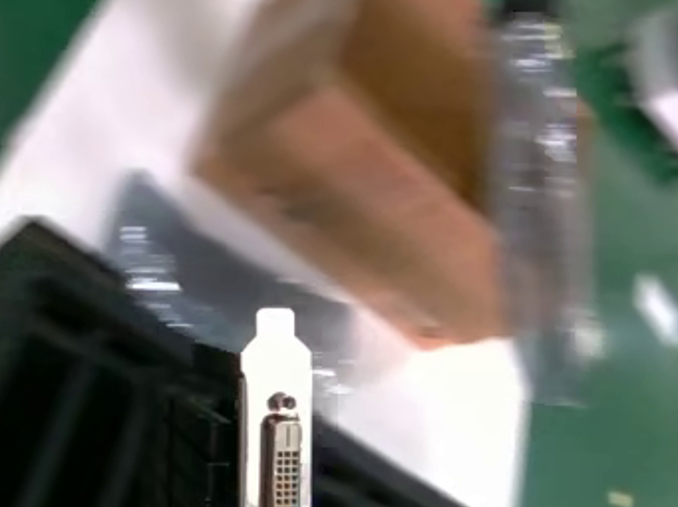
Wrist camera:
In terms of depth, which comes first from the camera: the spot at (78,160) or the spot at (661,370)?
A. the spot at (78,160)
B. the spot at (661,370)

A. the spot at (78,160)

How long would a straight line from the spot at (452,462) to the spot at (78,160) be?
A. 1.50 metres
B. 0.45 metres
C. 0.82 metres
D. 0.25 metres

B. 0.45 metres

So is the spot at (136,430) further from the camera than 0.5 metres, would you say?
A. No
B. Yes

A. No

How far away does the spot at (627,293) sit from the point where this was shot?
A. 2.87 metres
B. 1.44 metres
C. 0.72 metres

A. 2.87 metres

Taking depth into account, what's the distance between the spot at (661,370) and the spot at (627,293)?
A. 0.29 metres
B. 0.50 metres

A. 0.29 metres

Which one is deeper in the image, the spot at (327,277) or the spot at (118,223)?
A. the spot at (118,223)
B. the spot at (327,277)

B. the spot at (327,277)

